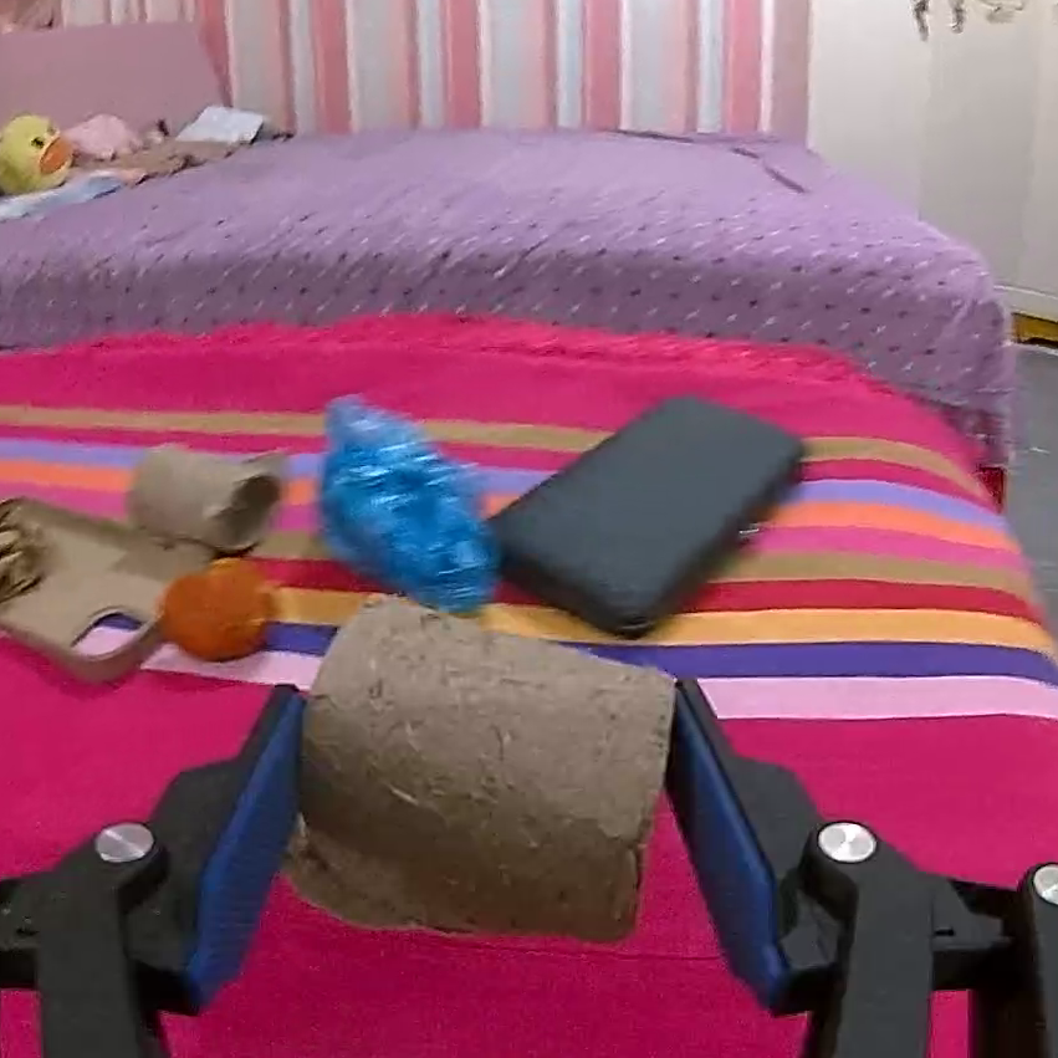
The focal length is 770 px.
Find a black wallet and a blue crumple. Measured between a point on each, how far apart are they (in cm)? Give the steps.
Black wallet: pixel (613, 538), depth ≈ 28.5 cm
Blue crumple: pixel (399, 511), depth ≈ 27.3 cm
Gap in the image plane ≈ 7.9 cm
Depth gap = 28.5 − 27.3 = 1.2 cm
Distance = √(gap in the image plane² + depth gap²) = √(7.9² + 1.2²) = 8.0 cm
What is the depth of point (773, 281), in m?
0.90
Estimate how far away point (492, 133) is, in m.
2.06
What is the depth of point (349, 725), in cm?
10.8
